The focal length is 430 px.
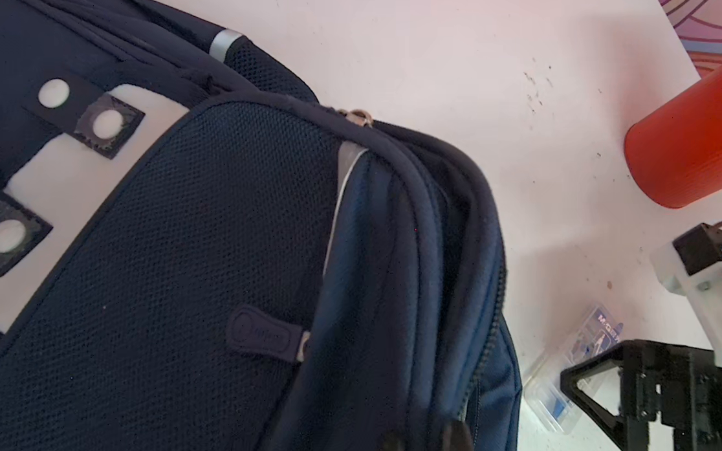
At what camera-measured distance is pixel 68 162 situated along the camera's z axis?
0.297 m

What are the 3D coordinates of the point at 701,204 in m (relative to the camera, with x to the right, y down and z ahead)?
(0.407, -0.023, 0.482)

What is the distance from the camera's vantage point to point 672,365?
10.61 inches

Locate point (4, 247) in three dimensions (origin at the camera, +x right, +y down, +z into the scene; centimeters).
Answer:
(-19.8, 1.1, 26.1)

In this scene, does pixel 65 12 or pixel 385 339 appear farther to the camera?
pixel 65 12

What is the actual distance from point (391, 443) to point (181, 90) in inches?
11.24

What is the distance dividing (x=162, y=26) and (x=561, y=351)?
1.336ft

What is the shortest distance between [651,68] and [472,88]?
0.289 meters

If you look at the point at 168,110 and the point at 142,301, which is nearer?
the point at 142,301

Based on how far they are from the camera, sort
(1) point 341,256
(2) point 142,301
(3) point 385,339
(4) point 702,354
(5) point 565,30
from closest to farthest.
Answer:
(3) point 385,339, (1) point 341,256, (2) point 142,301, (4) point 702,354, (5) point 565,30

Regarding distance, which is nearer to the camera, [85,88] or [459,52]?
[85,88]

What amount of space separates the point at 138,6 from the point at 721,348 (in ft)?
1.582

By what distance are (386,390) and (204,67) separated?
10.96 inches

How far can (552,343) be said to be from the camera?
37.4cm

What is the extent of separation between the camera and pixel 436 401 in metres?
0.094

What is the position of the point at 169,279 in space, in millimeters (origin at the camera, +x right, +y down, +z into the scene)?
(-79, 21, 191)

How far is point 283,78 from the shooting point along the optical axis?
0.337 metres

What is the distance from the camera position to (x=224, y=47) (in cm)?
32.5

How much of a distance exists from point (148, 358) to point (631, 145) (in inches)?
19.88

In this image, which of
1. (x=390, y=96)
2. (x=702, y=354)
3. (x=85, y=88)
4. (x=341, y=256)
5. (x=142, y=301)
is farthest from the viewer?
(x=390, y=96)

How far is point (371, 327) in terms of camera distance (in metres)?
0.120

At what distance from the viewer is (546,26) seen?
512mm

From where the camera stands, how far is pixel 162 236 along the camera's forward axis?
0.195 m
